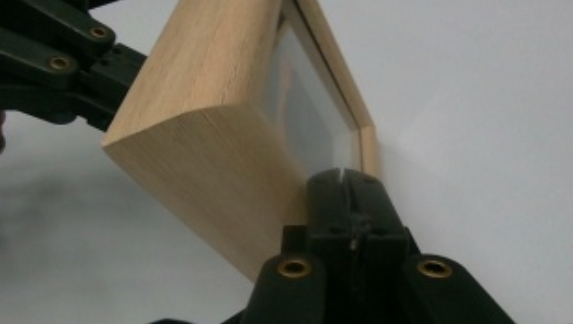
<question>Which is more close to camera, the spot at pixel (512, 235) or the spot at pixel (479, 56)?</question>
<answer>Pretty sure it's the spot at pixel (512, 235).</answer>
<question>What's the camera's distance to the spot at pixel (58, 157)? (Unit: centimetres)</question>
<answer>Maybe 26.3 cm.</answer>
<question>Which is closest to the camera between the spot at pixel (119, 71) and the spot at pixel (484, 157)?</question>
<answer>Looks like the spot at pixel (119, 71).</answer>
